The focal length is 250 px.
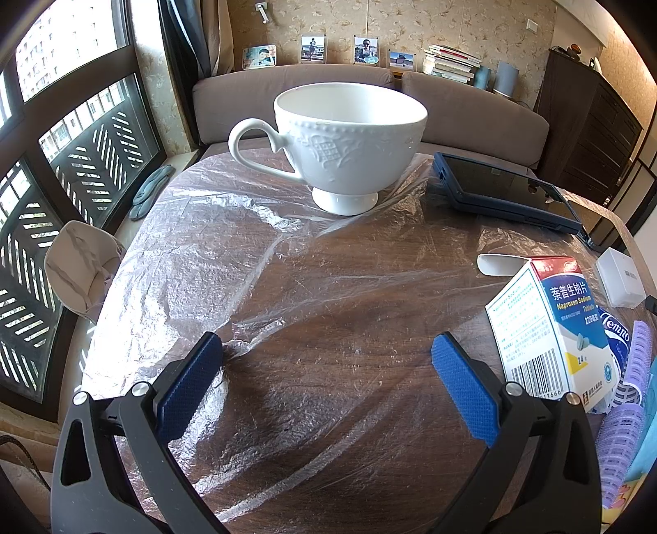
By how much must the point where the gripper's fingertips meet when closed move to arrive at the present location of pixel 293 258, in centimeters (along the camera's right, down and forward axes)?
(-1.7, -4.0, 0.4)

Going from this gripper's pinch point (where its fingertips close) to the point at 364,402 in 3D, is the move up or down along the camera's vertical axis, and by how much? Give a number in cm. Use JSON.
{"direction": "down", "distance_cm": 2.1}

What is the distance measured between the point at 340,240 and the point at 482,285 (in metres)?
0.087

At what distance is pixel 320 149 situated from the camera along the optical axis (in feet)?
0.336

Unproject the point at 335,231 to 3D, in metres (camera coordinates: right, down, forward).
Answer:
(0.005, -0.021, 0.145)

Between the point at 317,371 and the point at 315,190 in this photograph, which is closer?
the point at 317,371

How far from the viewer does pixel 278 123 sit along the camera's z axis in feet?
0.356

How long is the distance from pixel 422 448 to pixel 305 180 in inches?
5.74

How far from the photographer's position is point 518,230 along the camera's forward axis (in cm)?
15.1

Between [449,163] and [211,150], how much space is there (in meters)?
1.161

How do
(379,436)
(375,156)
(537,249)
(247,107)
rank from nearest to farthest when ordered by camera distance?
(379,436) < (375,156) < (537,249) < (247,107)

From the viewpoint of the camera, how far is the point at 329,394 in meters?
0.096

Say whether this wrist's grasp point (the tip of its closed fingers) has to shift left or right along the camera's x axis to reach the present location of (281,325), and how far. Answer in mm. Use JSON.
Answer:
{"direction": "left", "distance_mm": 20}

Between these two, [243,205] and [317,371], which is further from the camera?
[243,205]

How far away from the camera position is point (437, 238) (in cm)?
14.4

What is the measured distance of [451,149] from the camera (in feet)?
3.333

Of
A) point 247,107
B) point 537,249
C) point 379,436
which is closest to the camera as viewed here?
point 379,436

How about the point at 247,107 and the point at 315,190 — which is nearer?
the point at 315,190

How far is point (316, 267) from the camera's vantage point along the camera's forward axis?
0.131m

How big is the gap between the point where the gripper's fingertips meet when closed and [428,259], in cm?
7.0

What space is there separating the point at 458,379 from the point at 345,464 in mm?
56

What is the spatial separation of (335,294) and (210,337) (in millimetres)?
62

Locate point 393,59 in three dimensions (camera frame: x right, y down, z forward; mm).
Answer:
(334, -1035, 896)

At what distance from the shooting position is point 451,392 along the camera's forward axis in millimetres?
83

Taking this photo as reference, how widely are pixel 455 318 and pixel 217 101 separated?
121.9 cm

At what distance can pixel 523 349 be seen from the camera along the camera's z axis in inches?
3.27

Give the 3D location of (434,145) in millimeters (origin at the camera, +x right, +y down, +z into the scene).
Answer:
(520, -593, 1030)
